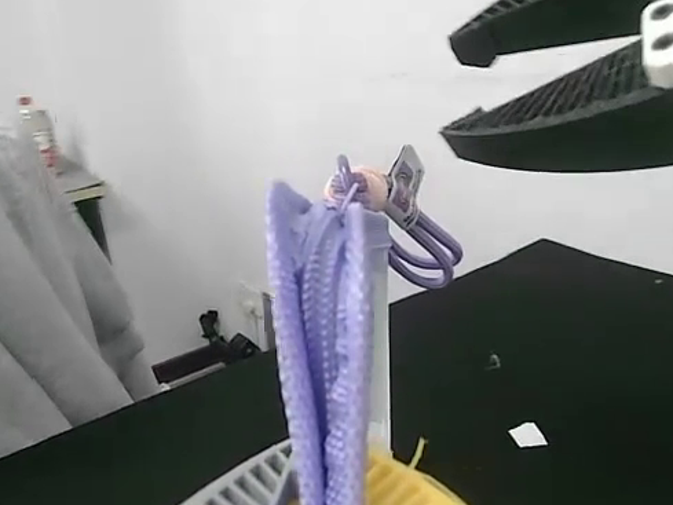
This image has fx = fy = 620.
Seen from the camera, the point at column 527, row 337 lies at a depth of 62.3 cm.
Between the point at column 622, row 0 and the point at column 609, row 383, the nearer to the camera turns out to be the point at column 622, row 0.
The distance between the lens and the point at column 408, row 452 is 48.2 cm.
In camera coordinates, the point at column 570, row 182 has a depth of 88.9 cm.
Going straight from the point at column 622, row 0 to the point at column 527, row 337 covers 45.9 cm.
The point at column 573, row 88 is at a depth of 18.2 cm.
